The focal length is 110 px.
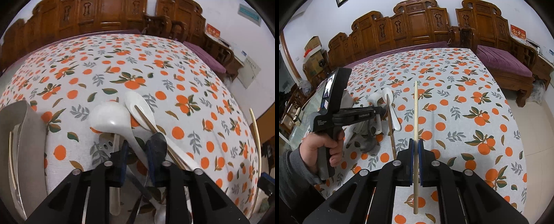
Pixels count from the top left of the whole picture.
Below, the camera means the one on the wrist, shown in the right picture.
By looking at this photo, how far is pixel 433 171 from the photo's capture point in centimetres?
7.3

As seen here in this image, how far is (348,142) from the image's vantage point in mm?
237

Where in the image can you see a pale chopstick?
[415,110]

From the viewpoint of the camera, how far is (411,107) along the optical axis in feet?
0.878

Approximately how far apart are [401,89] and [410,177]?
0.947 feet

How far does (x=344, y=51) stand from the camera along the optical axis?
1202mm

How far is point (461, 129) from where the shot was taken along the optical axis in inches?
7.95

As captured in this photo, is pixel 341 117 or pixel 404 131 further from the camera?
pixel 404 131

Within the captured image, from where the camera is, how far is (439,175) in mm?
67

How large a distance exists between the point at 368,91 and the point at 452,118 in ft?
1.031

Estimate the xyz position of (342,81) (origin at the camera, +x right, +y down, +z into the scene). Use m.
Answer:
(-0.123, -0.058, 0.141)

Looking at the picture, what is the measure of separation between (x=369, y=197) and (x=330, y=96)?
151 mm

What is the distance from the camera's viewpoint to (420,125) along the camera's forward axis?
0.229m

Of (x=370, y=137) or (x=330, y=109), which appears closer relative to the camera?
(x=330, y=109)

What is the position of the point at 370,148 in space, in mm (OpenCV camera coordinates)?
(-96, 67, 200)

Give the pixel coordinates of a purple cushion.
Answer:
[502, 62]

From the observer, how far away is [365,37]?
104.6 centimetres

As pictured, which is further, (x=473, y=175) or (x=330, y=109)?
(x=330, y=109)

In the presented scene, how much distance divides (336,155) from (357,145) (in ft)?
0.240
